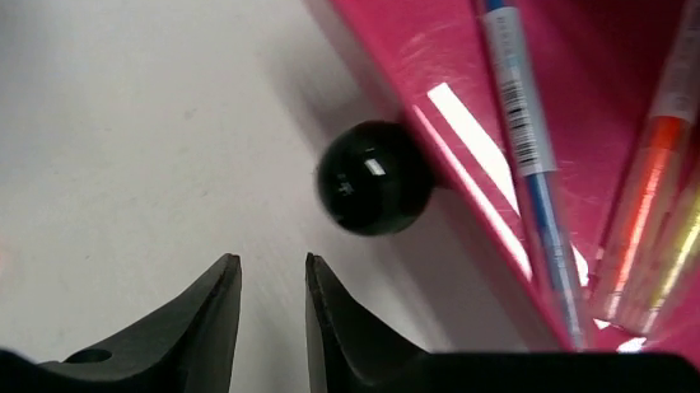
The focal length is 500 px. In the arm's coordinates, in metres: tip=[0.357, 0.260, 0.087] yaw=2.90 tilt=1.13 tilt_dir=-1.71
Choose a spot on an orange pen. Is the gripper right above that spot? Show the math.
Orange pen: pixel (649, 192)
Spot straight below the gripper: (310, 288)
Offset right in the picture ~ 0.100 m
Offset up in the picture ~ 0.015 m
Picture right, in the arm's axes = (cos(yaw), sin(yaw)) = (cos(2.90), sin(2.90)) = (-0.971, 0.239)
Picture up, in the arm's axes = (-sin(yaw), cos(yaw)) = (-0.239, -0.971)
Move = offset right * picture right + offset up * picture up = 0.100 * (-0.971, 0.239) + 0.015 * (-0.239, -0.971) = (-0.101, 0.009) m
New position = tip + move = (0.357, 0.260) + (-0.101, 0.009) = (0.256, 0.269) m
Distance to move = sqrt((-0.101)**2 + 0.009**2) = 0.101 m
Lined up (within 0.02 m)? 0.101 >= 0.02, so no
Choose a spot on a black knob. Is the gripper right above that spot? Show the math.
Black knob: pixel (373, 177)
Spot straight below the gripper: (310, 288)
Offset right in the picture ~ 0.032 m
Offset up in the picture ~ 0.017 m
Picture right, in the arm's axes = (cos(yaw), sin(yaw)) = (cos(2.90), sin(2.90)) = (-0.971, 0.239)
Picture up, in the arm's axes = (-sin(yaw), cos(yaw)) = (-0.239, -0.971)
Move = offset right * picture right + offset up * picture up = 0.032 * (-0.971, 0.239) + 0.017 * (-0.239, -0.971) = (-0.035, -0.009) m
New position = tip + move = (0.357, 0.260) + (-0.035, -0.009) = (0.322, 0.251) m
Distance to move = sqrt((-0.035)**2 + (-0.009)**2) = 0.036 m
Lined up (within 0.02 m)? 0.036 >= 0.02, so no
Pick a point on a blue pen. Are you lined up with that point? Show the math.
Blue pen: pixel (516, 90)
Spot straight below the gripper: (310, 288)
Offset right in the picture ~ 0.070 m
Offset up in the picture ~ 0.045 m
Picture right, in the arm's axes = (cos(yaw), sin(yaw)) = (cos(2.90), sin(2.90)) = (-0.971, 0.239)
Picture up, in the arm's axes = (-sin(yaw), cos(yaw)) = (-0.239, -0.971)
Move = offset right * picture right + offset up * picture up = 0.070 * (-0.971, 0.239) + 0.045 * (-0.239, -0.971) = (-0.079, -0.027) m
New position = tip + move = (0.357, 0.260) + (-0.079, -0.027) = (0.278, 0.233) m
Distance to move = sqrt((-0.079)**2 + (-0.027)**2) = 0.083 m
Lined up (within 0.02 m)? 0.083 >= 0.02, so no
